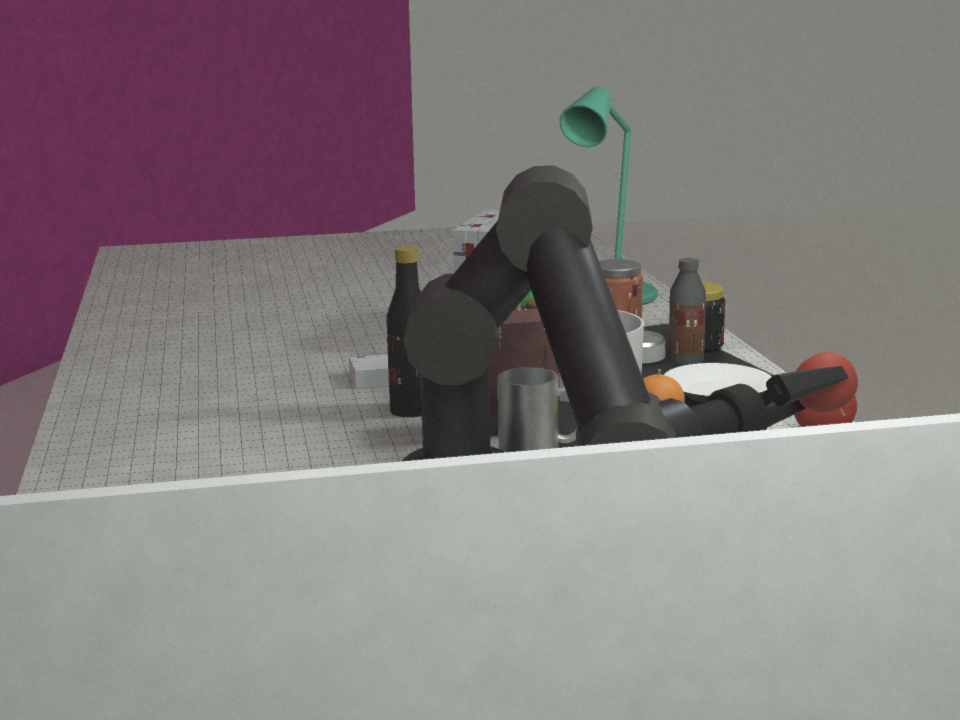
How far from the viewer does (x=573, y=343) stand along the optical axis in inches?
55.70

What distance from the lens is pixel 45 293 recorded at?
446.6cm

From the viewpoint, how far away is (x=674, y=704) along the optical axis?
126.3 centimetres

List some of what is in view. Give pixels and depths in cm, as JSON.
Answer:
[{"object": "mug", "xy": [529, 410], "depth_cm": 166.1}, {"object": "plate", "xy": [716, 378], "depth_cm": 199.4}]

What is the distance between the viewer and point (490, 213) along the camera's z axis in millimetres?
2169

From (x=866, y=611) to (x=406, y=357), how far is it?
776 mm

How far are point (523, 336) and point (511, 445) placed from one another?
16.0cm

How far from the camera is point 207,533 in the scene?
1127 mm

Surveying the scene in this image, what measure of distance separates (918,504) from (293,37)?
490.6cm

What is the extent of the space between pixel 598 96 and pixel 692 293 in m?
0.412

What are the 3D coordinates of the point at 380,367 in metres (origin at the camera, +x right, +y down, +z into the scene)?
(-0.146, 0.011, 2.003)

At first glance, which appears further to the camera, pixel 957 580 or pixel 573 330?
pixel 573 330

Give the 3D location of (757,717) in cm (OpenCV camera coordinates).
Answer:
(26.2, 33.8, 128.5)

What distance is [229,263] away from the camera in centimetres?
281.8

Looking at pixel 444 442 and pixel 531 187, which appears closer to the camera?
pixel 531 187

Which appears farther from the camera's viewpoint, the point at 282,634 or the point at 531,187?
the point at 531,187

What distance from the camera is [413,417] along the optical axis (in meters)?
1.875

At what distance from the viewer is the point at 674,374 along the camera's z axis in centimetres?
198.0
